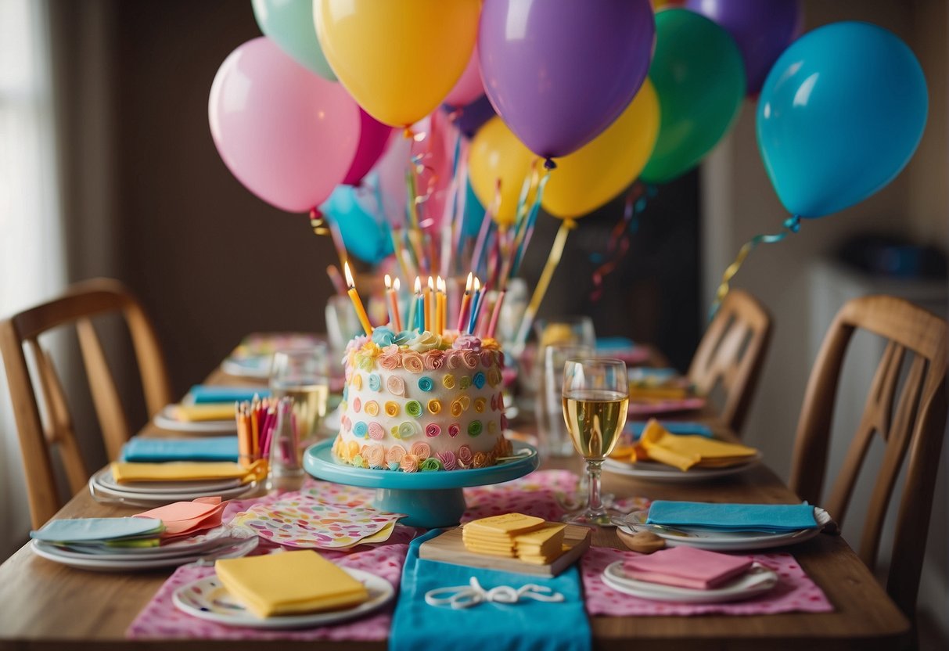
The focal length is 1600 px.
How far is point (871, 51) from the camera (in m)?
2.02
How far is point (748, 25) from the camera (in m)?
2.40
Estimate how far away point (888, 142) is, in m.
2.04
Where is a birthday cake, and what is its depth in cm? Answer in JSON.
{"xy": [422, 401], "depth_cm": 171.3}
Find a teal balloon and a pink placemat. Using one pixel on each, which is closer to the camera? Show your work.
Teal balloon: at (840, 116), depth ≈ 202.7 cm
Pink placemat: at (203, 629), depth ≈ 145.2 cm
Comparison: 145.2 < 202.7
Closer to the camera: pink placemat
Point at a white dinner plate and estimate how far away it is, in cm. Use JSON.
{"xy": [136, 561], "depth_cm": 158.1}
